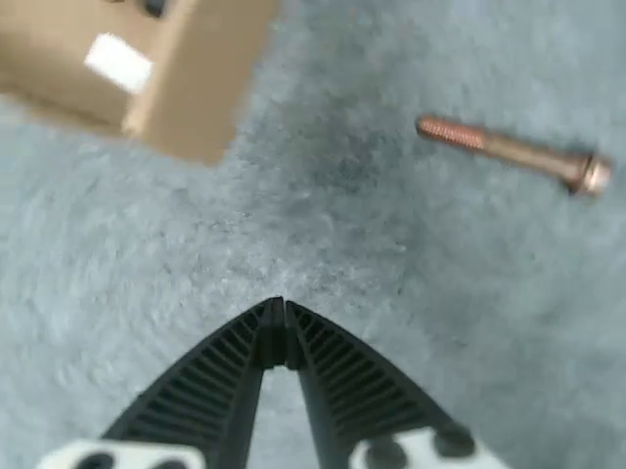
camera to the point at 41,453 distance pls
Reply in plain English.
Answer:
The distance between the lens and the point at 41,453 is 23.9 centimeters.
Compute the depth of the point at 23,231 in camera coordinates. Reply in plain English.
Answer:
The distance between the lens and the point at 23,231 is 24.2 centimeters.
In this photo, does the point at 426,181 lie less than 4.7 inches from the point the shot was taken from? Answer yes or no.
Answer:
no
